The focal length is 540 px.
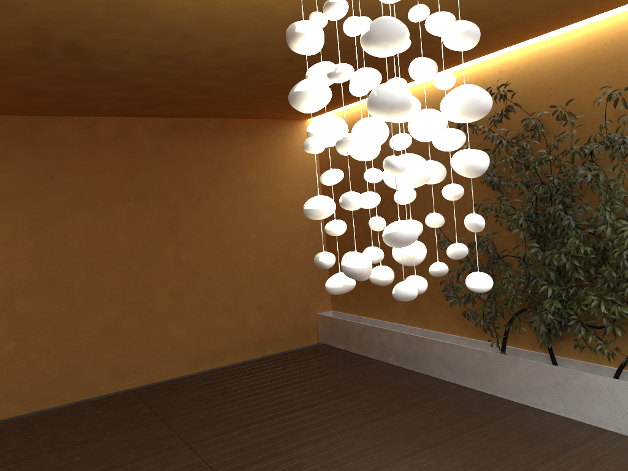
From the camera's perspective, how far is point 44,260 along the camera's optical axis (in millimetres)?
5592

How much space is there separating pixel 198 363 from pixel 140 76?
3.48m

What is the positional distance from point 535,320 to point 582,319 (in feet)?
1.47

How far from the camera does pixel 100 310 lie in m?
5.87

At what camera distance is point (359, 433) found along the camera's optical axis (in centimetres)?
430

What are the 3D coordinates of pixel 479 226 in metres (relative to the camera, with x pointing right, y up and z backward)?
(0.52, 0.03, -1.70)

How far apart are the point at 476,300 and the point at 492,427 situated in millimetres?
1371

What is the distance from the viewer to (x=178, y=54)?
3.92m

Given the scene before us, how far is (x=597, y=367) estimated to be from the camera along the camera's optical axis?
13.9 feet

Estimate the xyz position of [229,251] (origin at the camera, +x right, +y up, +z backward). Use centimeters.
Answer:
(-103, -20, -667)

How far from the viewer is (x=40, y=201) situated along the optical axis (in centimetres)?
558

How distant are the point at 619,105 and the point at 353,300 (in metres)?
3.93

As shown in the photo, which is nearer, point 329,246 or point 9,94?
point 9,94

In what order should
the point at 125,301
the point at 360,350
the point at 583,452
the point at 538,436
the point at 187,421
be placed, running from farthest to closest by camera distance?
the point at 360,350 → the point at 125,301 → the point at 187,421 → the point at 538,436 → the point at 583,452

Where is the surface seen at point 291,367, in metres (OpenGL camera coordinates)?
(-0.26, -1.52, -6.28)

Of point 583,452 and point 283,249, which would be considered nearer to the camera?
point 583,452

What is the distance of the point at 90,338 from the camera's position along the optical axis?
5.82m

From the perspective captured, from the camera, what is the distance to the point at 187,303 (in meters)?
6.38

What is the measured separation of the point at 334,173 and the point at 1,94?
3.84 m

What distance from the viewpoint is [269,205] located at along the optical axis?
696 centimetres

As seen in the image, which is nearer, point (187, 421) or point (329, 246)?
point (187, 421)

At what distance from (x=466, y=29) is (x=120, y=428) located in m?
4.53

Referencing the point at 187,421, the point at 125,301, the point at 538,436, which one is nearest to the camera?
the point at 538,436
